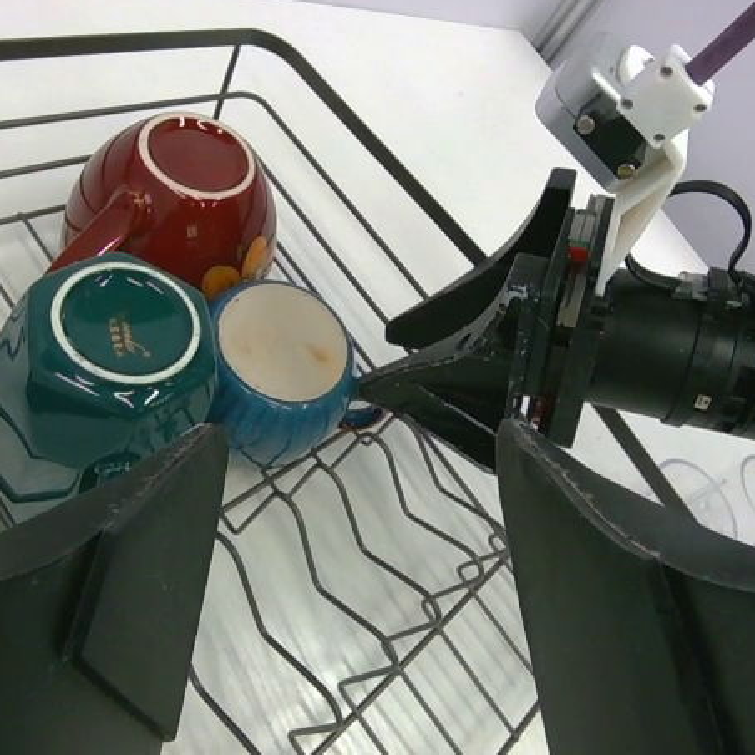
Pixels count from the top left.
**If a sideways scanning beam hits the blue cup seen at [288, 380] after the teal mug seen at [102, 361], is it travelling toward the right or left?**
right

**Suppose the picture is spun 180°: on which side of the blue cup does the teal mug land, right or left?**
right

